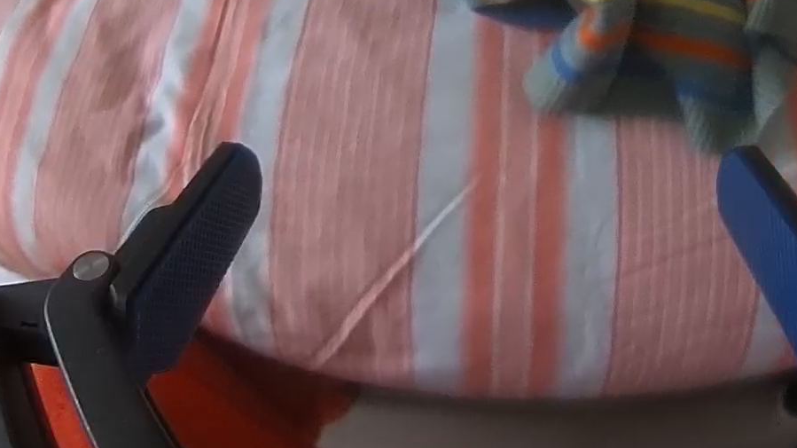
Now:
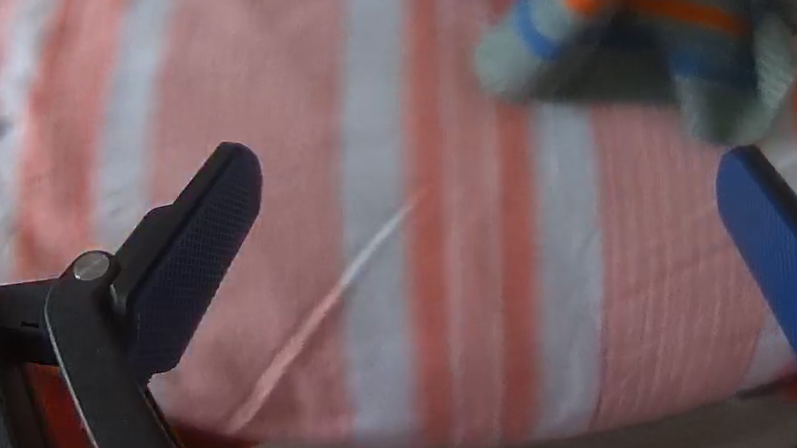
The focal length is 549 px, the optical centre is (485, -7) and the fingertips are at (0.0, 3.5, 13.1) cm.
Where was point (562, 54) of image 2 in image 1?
[581, 80]
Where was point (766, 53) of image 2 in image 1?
[760, 81]
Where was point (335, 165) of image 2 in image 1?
[416, 156]
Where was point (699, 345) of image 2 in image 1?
[697, 322]
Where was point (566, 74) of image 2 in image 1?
[591, 94]
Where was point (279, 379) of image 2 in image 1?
[360, 319]
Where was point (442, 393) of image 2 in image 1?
[484, 339]
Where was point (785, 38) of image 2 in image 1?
[780, 68]
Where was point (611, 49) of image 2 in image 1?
[628, 75]
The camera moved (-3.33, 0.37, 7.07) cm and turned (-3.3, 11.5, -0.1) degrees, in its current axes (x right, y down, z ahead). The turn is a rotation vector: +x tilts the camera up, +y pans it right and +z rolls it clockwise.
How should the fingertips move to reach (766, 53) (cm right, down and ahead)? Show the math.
Same point in image 1: (760, 81)
Lens distortion: noticeable, but triangulation still works here
With the camera's turn undone = (760, 81) rotated by (3.3, -11.5, 0.1) degrees = (632, 44)
Parallax in x = 632 - 766 = -134 px
Pixels from centre = 632 - 485 = 147 px
Depth = (focal length * move right - pixels from centre * move ahead) / parallax = (549 * (-3.33) - 147 * 7.07) / (-134) = (-1828.17 - 1039.29) / (-134) = -2867.46 / (-134) = 21.4 cm
Right of the camera: about 12.1 cm
Down from the camera: about 2.6 cm
From the fingertips = (right, down, depth) - fingertips = (12.1, 2.6, 21.4) - (0.0, 3.5, 13.1) = (12.1, -0.9, 8.3) cm
Is that point where the fingertips would close? no
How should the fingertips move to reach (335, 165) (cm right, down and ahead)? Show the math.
Same point in image 1: (416, 156)
Lens distortion: small
With the camera's turn undone = (416, 156) rotated by (3.3, -11.5, 0.1) degrees = (301, 129)
Parallax in y = 129 - 165 = -36 px
Pixels from centre = 129 - (-7) = 136 px
Depth = (focal length * move down - pixels from centre * move ahead) / parallax = (549 * 0.37 - 136 * 7.07) / (-36) = (203.13 - 961.52) / (-36) = -758.39 / (-36) = 21.1 cm
Right of the camera: about -6.2 cm
Down from the camera: about 7.0 cm
From the fingertips = (right, down, depth) - fingertips = (-6.2, 7.0, 21.1) - (0.0, 3.5, 13.1) = (-6.2, 3.5, 8.0) cm
Is that point where the fingertips would close? no
